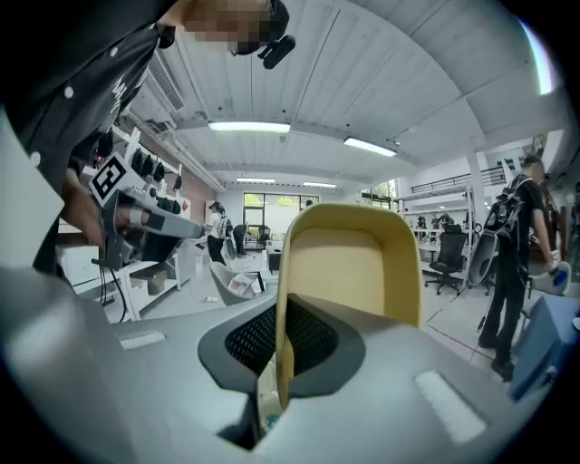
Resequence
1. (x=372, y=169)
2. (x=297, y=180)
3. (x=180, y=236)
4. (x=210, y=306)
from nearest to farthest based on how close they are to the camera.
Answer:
(x=180, y=236), (x=210, y=306), (x=372, y=169), (x=297, y=180)

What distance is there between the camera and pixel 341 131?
2.066m

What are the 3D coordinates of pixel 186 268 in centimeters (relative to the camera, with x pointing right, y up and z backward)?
(-186.8, -73.5, -209.9)

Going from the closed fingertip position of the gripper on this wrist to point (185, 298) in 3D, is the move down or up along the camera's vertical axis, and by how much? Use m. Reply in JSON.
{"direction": "down", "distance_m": 0.990}

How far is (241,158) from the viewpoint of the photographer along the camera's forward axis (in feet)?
10.289

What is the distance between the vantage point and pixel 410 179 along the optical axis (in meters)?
2.968

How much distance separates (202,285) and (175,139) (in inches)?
103.84

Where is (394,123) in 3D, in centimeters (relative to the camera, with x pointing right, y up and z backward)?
(172.9, 171.4, -156.7)

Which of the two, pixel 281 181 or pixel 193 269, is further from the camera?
pixel 281 181

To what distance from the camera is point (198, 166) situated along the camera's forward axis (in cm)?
263.8

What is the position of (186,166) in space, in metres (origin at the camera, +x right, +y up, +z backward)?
(-2.420, 1.468, -2.621)

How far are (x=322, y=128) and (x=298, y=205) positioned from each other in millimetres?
2876

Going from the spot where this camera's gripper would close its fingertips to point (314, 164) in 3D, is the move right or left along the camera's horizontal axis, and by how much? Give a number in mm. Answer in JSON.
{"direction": "right", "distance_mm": 686}

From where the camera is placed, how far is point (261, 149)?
2.791 meters

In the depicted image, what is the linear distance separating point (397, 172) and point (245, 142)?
12.914 ft

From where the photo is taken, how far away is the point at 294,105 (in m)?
1.592

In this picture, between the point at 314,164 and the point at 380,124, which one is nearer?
the point at 380,124

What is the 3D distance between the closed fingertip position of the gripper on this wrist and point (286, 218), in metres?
4.653

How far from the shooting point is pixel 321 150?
271.3cm

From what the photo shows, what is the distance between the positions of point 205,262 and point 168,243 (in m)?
3.641

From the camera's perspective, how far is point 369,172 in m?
3.399

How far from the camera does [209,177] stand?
11.004 ft

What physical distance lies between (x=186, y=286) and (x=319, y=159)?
389.5 centimetres

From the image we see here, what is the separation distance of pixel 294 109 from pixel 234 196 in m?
3.684

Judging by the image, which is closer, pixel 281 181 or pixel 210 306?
pixel 210 306

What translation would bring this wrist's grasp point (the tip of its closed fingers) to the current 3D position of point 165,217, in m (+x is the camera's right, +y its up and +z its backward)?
(-0.146, 0.066, -0.029)

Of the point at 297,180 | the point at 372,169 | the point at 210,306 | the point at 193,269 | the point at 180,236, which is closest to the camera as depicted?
the point at 180,236
